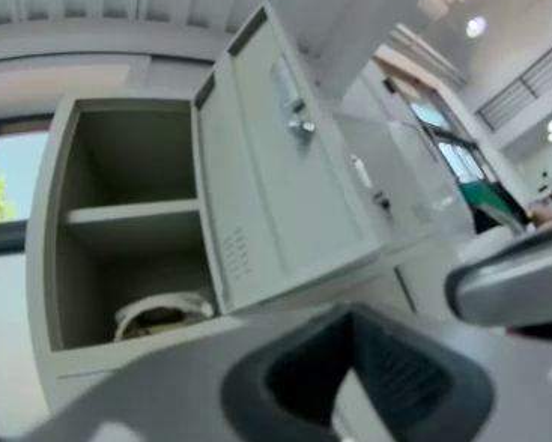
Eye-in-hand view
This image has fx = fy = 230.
camera range to the spot at x=485, y=5 (millimeters) = 2030
closest to lens, the spot at x=367, y=209 or the spot at x=409, y=21 = spot at x=367, y=209
measured depth of the spot at x=316, y=299 (millimeters) = 363
d(the spot at x=316, y=299, the spot at x=409, y=21) (millimeters) = 5189
extra camera distance the spot at x=543, y=125 compared to the spot at x=182, y=102 (millimeters) = 2017
